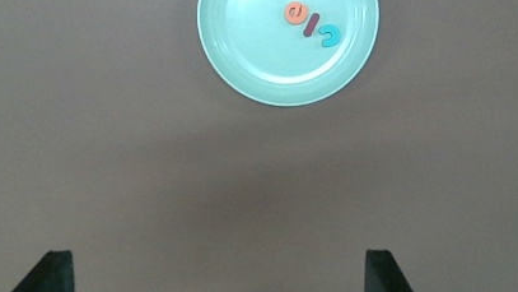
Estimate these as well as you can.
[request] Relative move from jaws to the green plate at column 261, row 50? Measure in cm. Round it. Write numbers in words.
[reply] Two centimetres right, then five centimetres up, then forty centimetres forward.
